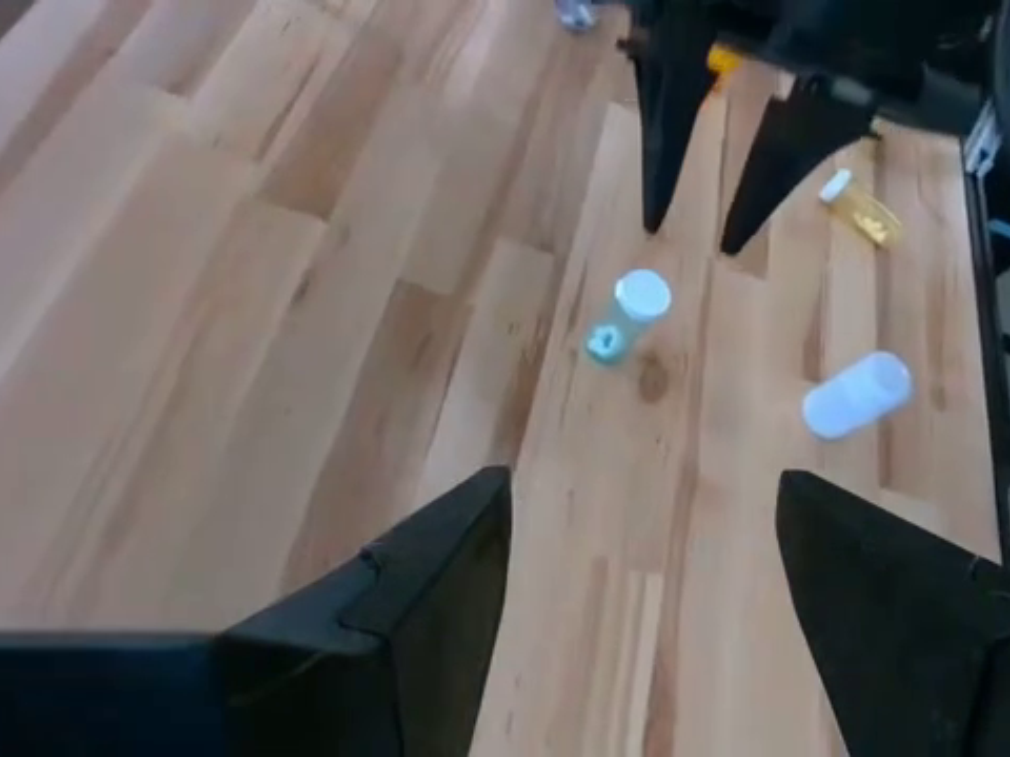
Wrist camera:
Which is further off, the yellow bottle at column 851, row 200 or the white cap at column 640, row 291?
the yellow bottle
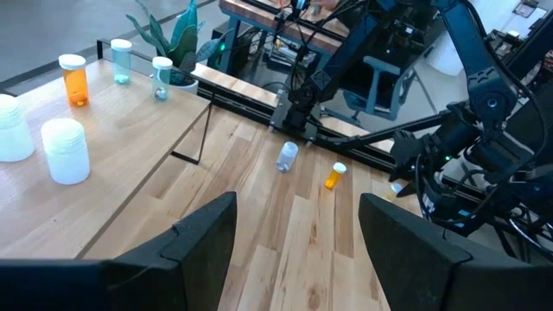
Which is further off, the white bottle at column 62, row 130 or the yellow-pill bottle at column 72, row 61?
the yellow-pill bottle
